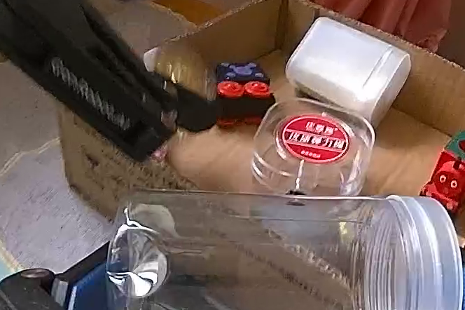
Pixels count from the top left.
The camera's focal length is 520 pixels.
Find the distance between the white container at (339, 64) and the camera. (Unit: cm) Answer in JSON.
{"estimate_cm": 41.3}
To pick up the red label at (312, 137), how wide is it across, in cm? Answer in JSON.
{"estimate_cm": 4.5}
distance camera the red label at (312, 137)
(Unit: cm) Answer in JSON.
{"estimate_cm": 33.1}
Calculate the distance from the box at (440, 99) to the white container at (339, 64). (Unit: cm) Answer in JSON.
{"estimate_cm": 9.2}
